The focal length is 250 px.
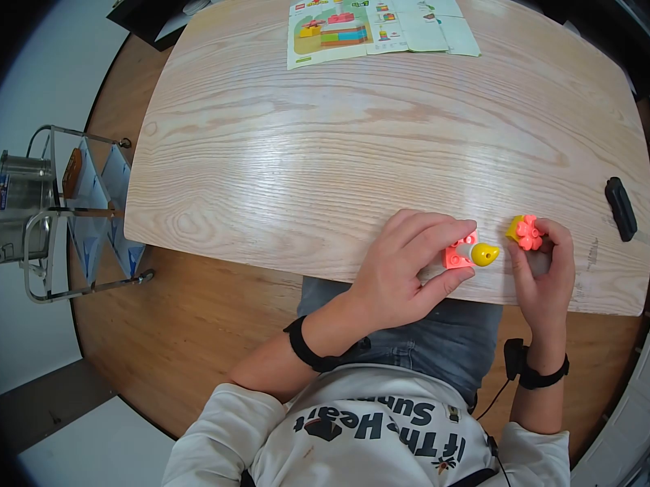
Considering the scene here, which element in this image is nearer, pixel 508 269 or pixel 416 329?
pixel 508 269

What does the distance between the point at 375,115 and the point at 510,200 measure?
201mm

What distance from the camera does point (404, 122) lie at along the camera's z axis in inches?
10.76

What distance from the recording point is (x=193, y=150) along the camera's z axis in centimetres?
34.7

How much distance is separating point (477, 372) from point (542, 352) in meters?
0.191

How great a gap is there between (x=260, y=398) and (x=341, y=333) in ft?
0.441

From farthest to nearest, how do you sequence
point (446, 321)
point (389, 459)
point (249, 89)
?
point (446, 321), point (249, 89), point (389, 459)

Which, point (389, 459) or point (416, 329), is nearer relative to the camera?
point (389, 459)

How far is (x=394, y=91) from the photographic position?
10.75 inches

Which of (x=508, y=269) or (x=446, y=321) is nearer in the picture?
(x=508, y=269)

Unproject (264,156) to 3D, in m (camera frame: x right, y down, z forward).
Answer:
(-0.083, -0.117, 0.317)

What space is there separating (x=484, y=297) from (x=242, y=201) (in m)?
0.338

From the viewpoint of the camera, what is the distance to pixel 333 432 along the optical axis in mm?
211

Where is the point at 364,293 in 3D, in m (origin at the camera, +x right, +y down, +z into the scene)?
(0.038, 0.049, 0.238)

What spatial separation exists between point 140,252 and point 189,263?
31.2 cm

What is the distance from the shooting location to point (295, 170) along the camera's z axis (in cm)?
30.8

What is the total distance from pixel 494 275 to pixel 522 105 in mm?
250

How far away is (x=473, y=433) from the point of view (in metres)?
0.200

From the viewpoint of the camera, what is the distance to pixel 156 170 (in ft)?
1.215

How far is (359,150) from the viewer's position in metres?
0.290

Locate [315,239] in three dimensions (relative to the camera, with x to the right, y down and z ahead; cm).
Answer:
(-1.2, -0.5, 30.5)

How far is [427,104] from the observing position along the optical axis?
265 millimetres

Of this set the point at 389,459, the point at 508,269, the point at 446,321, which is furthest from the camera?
the point at 446,321
